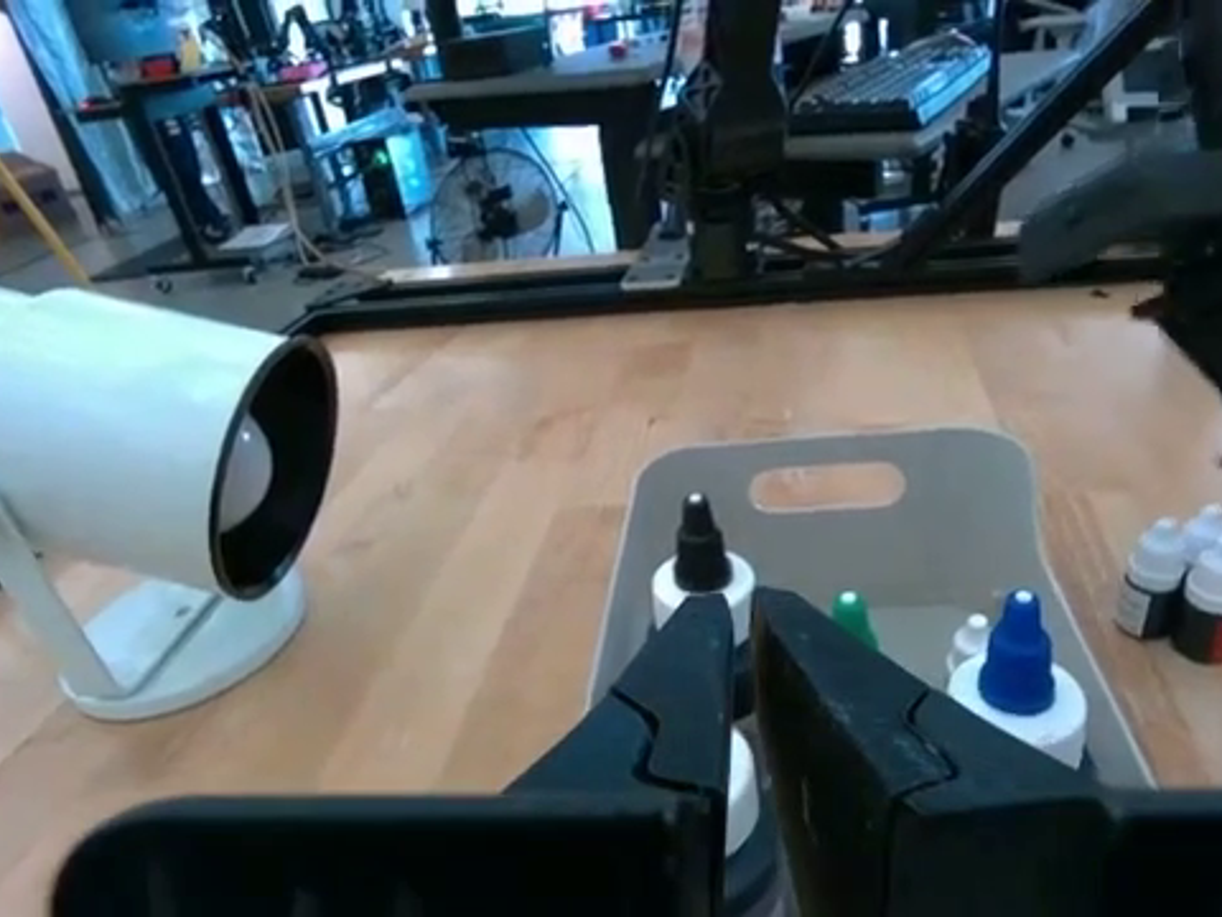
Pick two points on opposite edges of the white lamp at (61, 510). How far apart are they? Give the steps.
True span ≈ 13.2 cm
Edge pixels: (39, 637), (99, 296)
Span in the image = √((99 - 39)² + (637 - 296)²) = 346 px
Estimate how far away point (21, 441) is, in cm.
27.9
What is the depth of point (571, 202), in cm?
334.2
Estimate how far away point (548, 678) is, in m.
0.334
